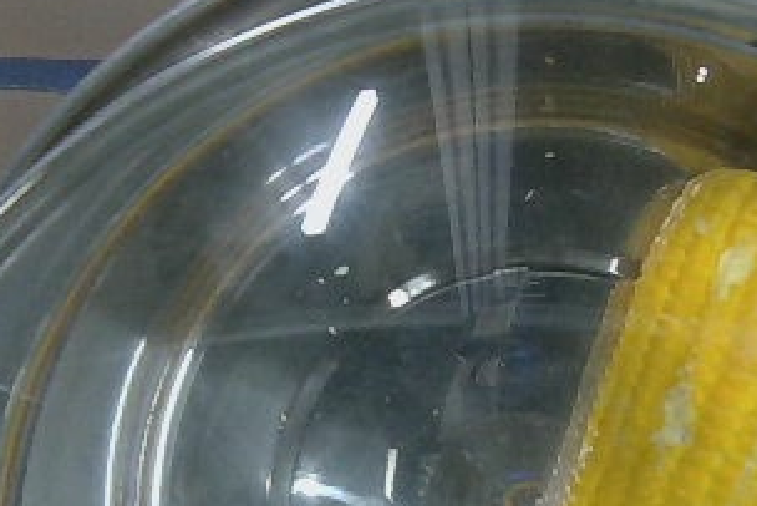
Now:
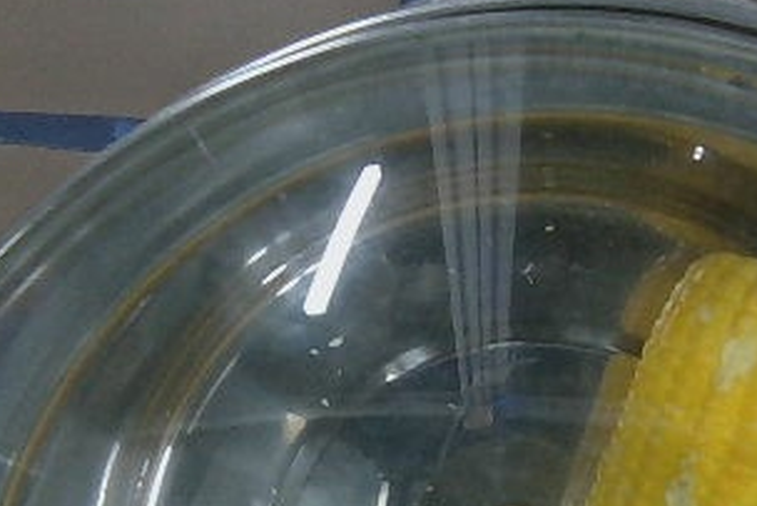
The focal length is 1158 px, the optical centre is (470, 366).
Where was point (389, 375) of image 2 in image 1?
[395, 300]
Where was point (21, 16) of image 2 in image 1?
out of view
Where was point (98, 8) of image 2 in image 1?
out of view
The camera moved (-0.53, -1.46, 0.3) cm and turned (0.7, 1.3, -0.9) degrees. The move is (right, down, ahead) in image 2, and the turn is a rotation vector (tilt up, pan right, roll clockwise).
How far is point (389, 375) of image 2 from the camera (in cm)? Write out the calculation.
Same point in image 1: (395, 300)
Lens distortion: small
With the camera's turn undone = (395, 300) rotated by (-0.7, -1.3, 0.9) degrees = (370, 313)
Shift in y = 313 − 375 = -62 px
Pixels from centre = 313 − 366 = -53 px
Depth = (focal length × move down − pixels from centre × move ahead) ÷ shift = (1158 × (-1.46) − (-53) × 0.3) ÷ (-62) = (-1690.68 − (-15.9)) ÷ (-62) = -1674.78 ÷ (-62) = 27.0 cm
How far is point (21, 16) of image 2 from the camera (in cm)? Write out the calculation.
Same point in image 1: out of view, so can't triangulate
Depth ≈ 31.7 cm
